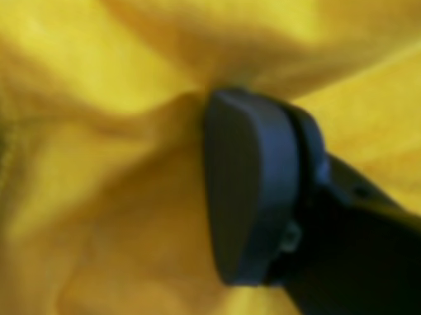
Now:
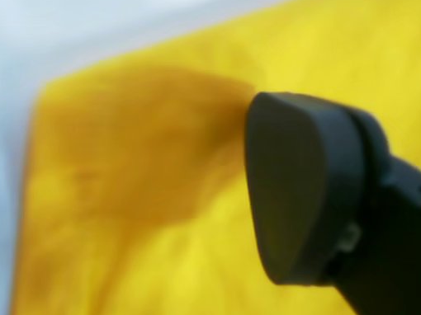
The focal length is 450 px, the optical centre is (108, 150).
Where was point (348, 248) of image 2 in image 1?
on the gripper
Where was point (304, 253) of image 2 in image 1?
on the gripper
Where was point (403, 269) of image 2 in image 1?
on the gripper
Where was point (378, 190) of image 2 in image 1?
on the gripper
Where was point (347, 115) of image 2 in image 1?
on the gripper
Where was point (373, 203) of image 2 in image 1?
on the gripper
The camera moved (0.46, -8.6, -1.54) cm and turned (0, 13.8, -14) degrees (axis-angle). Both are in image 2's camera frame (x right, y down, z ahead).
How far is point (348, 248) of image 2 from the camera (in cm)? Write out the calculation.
Match in image 1: it moves with the camera, so can't triangulate
Estimated depth ~ 7.7 cm
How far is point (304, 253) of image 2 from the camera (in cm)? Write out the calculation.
Match in image 1: it moves with the camera, so can't triangulate
Estimated depth ~ 7.8 cm
